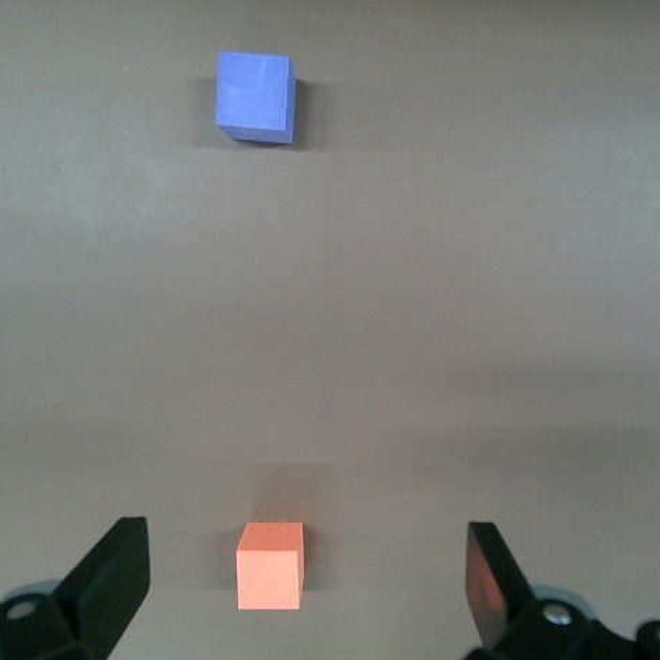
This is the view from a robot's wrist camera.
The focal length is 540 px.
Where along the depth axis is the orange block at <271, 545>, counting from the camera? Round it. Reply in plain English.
The orange block at <271, 545> lies at roughly 21 in from the camera.

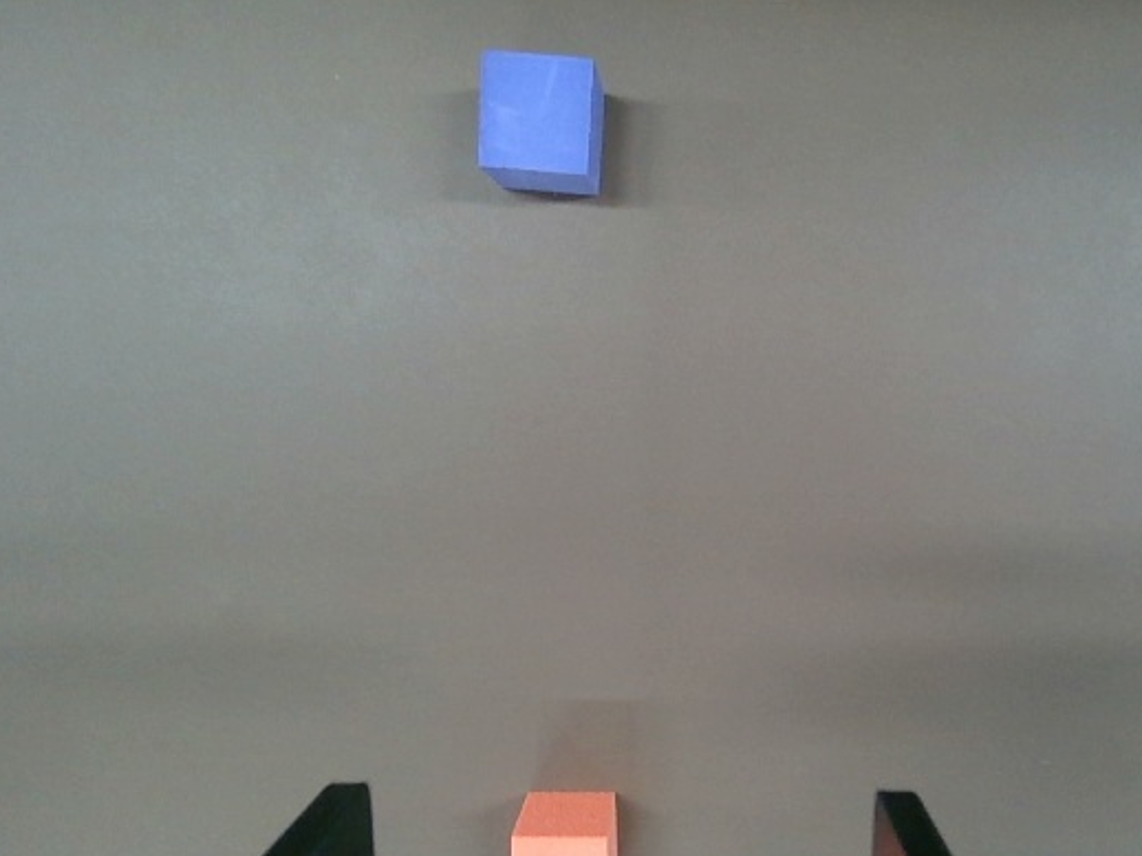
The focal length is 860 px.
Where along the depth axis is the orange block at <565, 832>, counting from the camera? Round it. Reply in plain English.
The orange block at <565, 832> lies at roughly 21 in from the camera.

